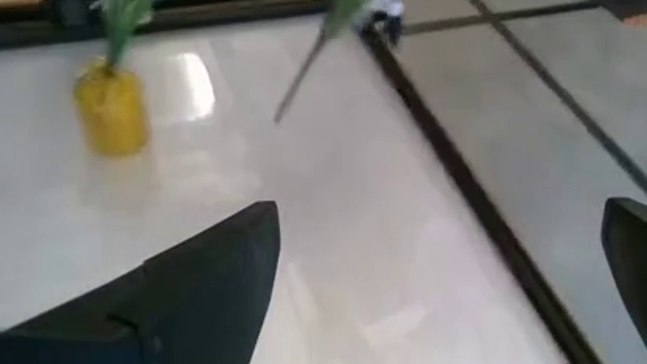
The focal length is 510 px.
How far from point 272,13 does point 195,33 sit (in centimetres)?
11.3

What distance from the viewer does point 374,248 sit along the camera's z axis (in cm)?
52.1

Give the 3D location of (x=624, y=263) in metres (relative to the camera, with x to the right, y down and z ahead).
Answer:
(0.058, 0.016, 0.092)

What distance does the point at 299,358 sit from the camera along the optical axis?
0.453 metres

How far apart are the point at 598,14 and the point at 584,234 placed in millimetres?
1393

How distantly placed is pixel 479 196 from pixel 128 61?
0.460m

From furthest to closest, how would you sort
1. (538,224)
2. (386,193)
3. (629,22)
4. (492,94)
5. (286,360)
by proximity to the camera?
(629,22), (492,94), (538,224), (386,193), (286,360)

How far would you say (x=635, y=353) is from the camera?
4.335ft

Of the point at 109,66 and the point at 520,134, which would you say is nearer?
the point at 109,66

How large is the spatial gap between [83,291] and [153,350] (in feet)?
1.492

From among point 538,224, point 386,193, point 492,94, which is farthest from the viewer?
point 492,94

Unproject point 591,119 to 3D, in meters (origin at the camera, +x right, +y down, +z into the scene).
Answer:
(1.060, -0.246, 1.874)

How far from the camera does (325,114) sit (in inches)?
24.73

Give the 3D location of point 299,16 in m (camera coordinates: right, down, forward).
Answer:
(-0.035, -0.246, 0.743)

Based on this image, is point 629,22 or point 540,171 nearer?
point 540,171

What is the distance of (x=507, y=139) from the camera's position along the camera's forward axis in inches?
69.93

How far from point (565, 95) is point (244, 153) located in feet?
5.794

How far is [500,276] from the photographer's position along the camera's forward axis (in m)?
0.511

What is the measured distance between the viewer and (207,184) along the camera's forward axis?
1.814 feet

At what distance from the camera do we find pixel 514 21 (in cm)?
224.1

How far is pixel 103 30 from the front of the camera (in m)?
0.670

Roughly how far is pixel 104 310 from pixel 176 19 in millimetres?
696

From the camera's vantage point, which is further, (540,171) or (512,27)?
(512,27)
